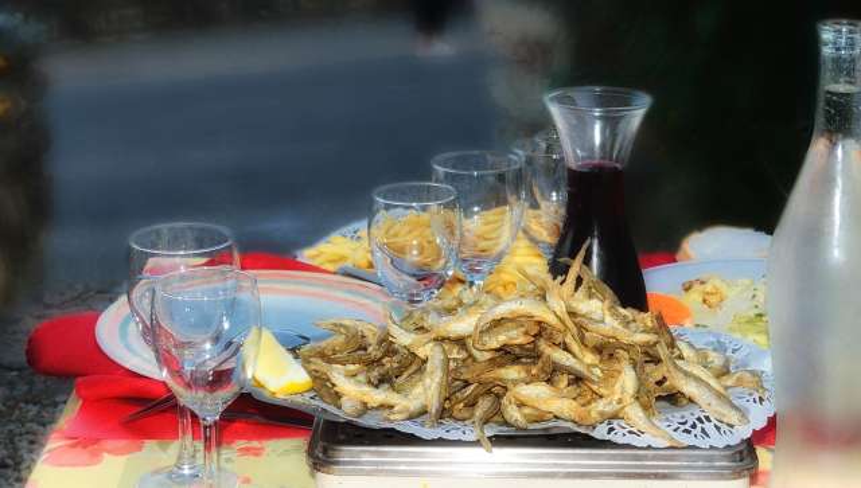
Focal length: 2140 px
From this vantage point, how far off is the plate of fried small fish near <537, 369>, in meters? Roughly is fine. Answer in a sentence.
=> The distance between the lens and the plate of fried small fish near <537, 369> is 1.51 m.
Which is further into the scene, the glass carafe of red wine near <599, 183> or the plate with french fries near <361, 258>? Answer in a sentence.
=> Comparing the plate with french fries near <361, 258> and the glass carafe of red wine near <599, 183>, the more distant object is the plate with french fries.
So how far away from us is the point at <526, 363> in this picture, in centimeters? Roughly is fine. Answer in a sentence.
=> The distance from the camera to the point at <526, 363> is 153 cm.
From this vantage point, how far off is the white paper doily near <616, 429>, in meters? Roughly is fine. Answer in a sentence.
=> The camera sees the white paper doily near <616, 429> at a depth of 1.48 m.
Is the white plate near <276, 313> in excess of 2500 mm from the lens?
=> No
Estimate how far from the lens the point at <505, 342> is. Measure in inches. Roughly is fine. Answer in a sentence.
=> The point at <505, 342> lies at roughly 59 in from the camera.
